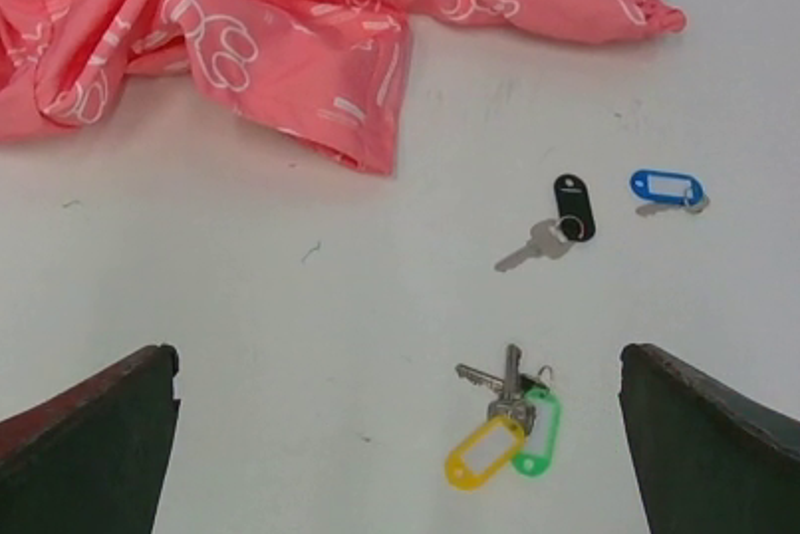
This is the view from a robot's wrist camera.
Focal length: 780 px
Estimate how much forward motion is left before the fingertips draw even with the blue tag at <654, 187>. Report lengths in inches. 10.9
How far past the fingertips, in the pointing direction, is the yellow key at <491, 447>, in inches? 4.1
Is the blue tag at <654, 187> located on the left relative to the gripper in this image? True or false? False
What's the lateral misalignment of the yellow key at <491, 447> relative to the jaws, in inches? Positive means left. -1.8
